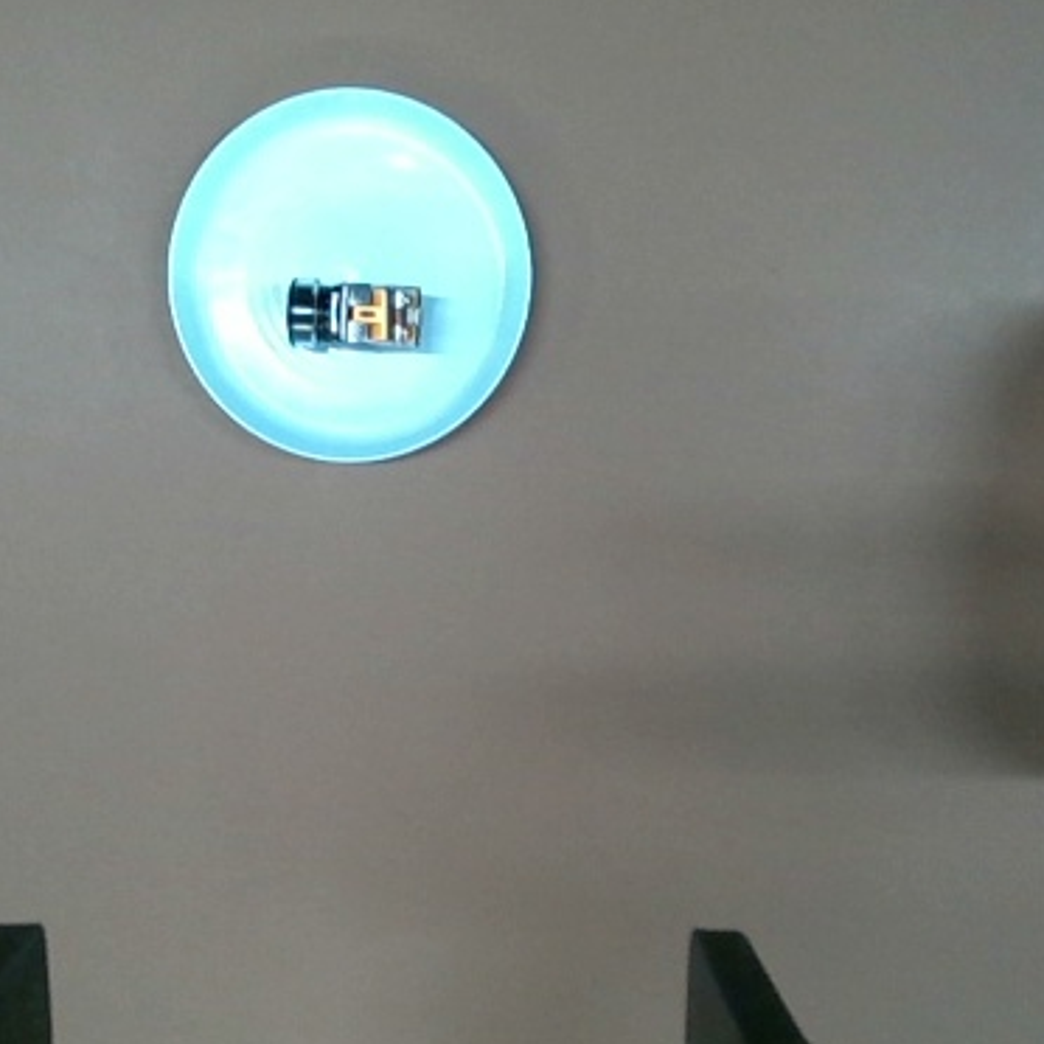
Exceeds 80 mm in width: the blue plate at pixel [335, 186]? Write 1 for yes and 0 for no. 1
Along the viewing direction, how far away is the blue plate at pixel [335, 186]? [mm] 556 mm
